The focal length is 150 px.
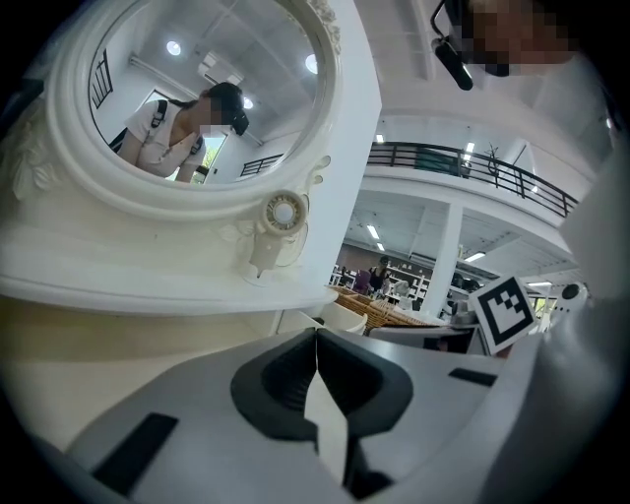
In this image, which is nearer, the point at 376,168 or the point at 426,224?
the point at 376,168

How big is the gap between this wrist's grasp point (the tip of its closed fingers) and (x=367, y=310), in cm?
24.9

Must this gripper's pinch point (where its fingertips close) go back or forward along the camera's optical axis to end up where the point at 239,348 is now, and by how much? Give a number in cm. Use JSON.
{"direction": "back", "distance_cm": 3.9}

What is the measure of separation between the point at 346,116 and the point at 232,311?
59.7 cm

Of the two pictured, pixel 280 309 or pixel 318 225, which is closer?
pixel 280 309

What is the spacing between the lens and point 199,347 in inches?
5.72

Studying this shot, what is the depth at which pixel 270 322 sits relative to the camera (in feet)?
0.68

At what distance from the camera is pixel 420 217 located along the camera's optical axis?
2942mm

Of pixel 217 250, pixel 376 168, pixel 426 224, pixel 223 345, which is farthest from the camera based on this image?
pixel 426 224

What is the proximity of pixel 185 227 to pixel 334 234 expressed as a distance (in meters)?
0.50

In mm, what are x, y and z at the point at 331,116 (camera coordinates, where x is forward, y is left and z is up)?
(307, -45, 359)

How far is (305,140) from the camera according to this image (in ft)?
0.96

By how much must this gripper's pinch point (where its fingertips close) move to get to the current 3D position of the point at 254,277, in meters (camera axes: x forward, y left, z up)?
(0.108, 0.100, 0.016)

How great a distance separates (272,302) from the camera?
18.1 cm

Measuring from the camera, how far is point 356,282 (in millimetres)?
2833

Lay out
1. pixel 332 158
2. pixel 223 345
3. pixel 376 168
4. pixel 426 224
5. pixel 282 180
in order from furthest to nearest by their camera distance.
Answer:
pixel 426 224 > pixel 376 168 > pixel 332 158 > pixel 282 180 > pixel 223 345

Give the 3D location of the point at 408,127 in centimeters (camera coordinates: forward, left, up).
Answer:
(294.5, -259.2, 346.8)

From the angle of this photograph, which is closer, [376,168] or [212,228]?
[212,228]

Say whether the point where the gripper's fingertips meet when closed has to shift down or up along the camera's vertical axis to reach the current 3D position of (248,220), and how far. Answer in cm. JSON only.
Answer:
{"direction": "up", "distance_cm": 11.0}

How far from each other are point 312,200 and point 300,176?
7.8 centimetres

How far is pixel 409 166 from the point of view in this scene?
241.3 centimetres

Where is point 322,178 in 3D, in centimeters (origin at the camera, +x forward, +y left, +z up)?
(36.2, -2.1, 19.4)

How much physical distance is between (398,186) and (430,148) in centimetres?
133.6

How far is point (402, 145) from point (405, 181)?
1156 millimetres

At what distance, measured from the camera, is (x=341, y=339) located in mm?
85

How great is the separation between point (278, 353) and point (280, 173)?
279 millimetres

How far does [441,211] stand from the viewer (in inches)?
87.72
